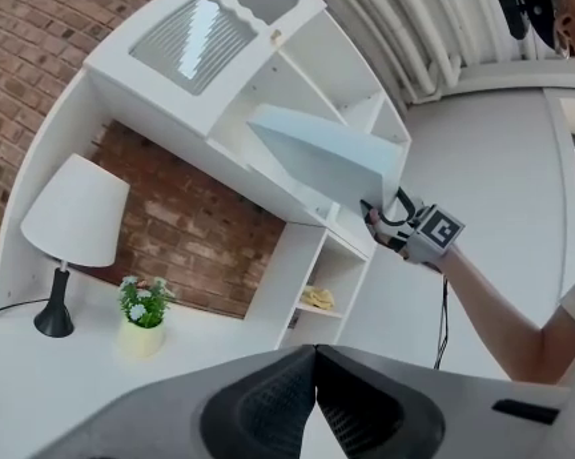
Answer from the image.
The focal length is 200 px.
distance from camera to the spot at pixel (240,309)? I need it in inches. 31.8 inches
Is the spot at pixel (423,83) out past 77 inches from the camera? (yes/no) no
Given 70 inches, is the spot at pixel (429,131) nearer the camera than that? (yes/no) yes
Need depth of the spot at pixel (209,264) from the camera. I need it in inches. 28.6 inches
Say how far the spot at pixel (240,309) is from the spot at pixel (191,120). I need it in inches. 27.8 inches
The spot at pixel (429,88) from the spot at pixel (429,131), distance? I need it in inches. 12.0 inches
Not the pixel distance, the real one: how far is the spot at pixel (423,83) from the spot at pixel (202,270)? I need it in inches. 65.2 inches
